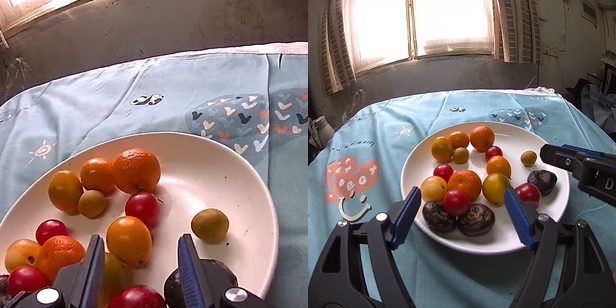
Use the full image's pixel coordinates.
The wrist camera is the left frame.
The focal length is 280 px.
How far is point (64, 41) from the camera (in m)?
0.999
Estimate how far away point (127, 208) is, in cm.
23.8
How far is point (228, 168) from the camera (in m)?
0.241
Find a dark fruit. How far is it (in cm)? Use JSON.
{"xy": [174, 293], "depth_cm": 16.5}
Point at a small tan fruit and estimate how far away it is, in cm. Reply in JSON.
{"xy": [210, 225], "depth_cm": 20.1}
